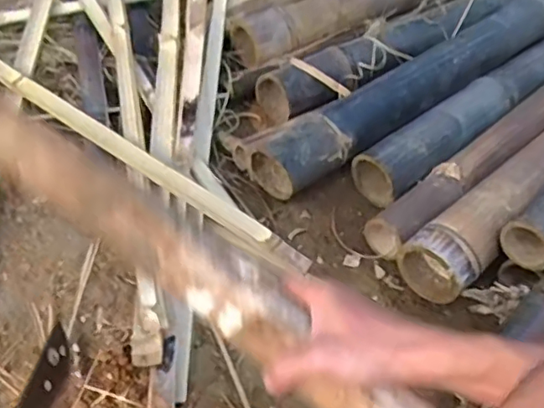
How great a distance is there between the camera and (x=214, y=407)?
0.69 metres

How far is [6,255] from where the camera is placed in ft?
2.68

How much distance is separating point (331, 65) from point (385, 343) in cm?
70.3

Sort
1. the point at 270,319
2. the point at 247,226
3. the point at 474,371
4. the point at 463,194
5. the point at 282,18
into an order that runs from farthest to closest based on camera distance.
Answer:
the point at 282,18 > the point at 463,194 > the point at 247,226 > the point at 270,319 > the point at 474,371

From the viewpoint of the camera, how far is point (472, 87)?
3.249 ft

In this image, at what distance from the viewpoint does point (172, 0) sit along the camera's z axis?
114.3 centimetres

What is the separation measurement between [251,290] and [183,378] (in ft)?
0.97

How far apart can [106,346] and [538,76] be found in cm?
88.5

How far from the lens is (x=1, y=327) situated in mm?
749

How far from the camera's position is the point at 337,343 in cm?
41.1

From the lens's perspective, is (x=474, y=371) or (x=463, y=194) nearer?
(x=474, y=371)

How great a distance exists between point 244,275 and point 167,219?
3.01 inches

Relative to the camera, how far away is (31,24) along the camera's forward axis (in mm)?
1101

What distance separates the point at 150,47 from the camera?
1127mm

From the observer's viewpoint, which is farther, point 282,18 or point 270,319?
point 282,18

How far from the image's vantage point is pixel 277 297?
0.46 m

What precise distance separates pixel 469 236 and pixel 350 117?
0.26 meters

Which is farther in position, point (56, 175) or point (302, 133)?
point (302, 133)

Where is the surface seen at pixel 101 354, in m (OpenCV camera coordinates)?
(-0.213, 0.189, 0.734)

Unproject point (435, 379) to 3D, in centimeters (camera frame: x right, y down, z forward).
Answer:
(11.6, 12.5, 40.4)

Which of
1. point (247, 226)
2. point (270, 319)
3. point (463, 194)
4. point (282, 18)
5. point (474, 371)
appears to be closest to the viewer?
point (474, 371)

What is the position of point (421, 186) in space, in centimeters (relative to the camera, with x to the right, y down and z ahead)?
(22.4, -2.6, 86.7)

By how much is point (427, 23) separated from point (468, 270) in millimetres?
566
